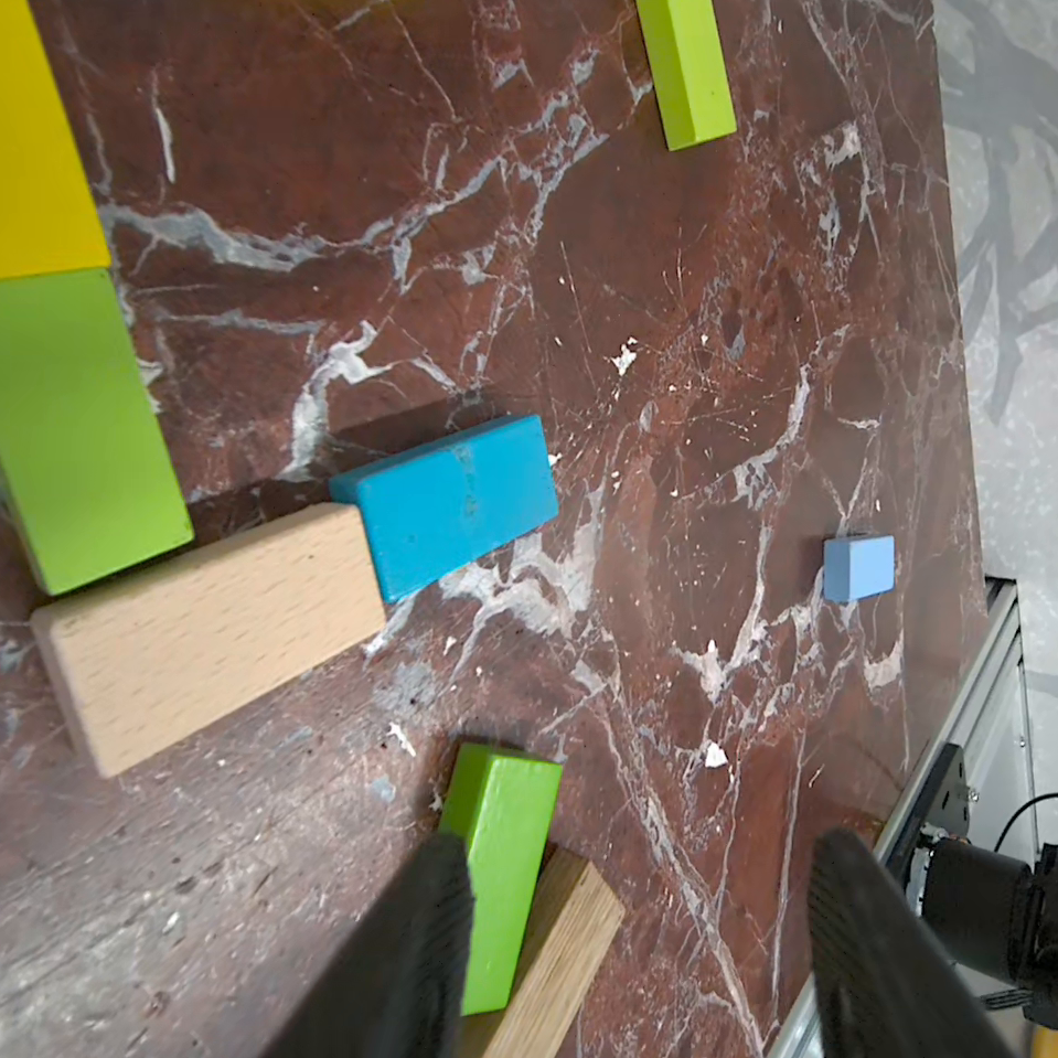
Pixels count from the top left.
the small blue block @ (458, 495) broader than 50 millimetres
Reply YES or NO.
NO.
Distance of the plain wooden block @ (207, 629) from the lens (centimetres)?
Roughly 14.5 centimetres.
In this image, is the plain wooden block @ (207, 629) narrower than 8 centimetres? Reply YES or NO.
YES.
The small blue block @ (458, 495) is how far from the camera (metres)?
Roughly 0.191 metres.
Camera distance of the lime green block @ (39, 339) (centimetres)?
Roughly 12.6 centimetres.
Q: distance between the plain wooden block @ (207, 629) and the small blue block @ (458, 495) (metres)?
Roughly 0.063 metres.
